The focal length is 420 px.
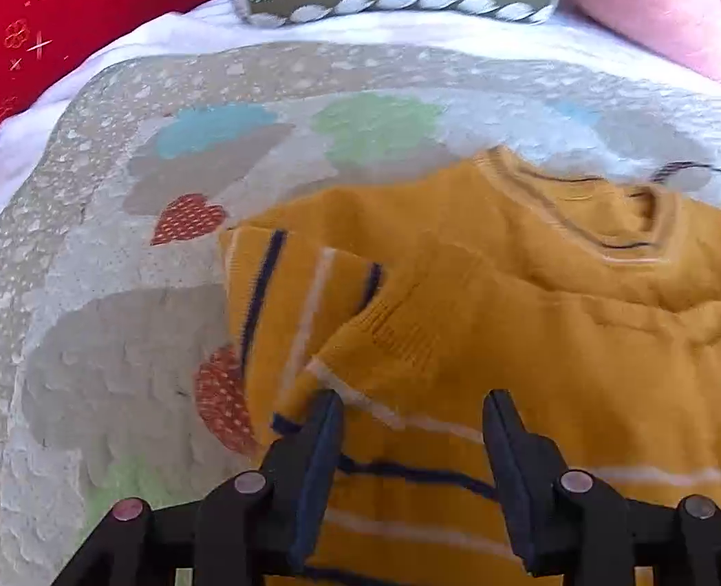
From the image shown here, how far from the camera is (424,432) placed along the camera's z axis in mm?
130

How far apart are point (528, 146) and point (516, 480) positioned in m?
0.254

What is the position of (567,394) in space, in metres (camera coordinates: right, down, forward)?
(0.070, 0.035, 0.129)

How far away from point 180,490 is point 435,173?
209mm

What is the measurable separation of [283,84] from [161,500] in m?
0.299

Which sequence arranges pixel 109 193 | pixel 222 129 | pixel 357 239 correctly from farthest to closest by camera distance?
pixel 222 129, pixel 109 193, pixel 357 239

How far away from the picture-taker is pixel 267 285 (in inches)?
6.45

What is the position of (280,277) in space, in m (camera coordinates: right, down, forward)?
(-0.031, -0.006, 0.164)

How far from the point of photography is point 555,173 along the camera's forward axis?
25.2 cm

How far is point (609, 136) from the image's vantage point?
27.8cm

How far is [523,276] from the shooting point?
0.196 m

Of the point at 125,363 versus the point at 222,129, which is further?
the point at 222,129

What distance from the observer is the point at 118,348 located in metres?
0.192

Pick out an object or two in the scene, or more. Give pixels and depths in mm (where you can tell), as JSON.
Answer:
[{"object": "red cushion", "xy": [3, 48]}, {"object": "quilt", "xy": [73, 254], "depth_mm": 222}]

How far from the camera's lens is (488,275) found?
14.2 cm

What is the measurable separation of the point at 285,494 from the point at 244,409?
4.35 inches

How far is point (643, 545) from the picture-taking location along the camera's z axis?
5.6cm

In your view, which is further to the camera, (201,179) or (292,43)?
(292,43)
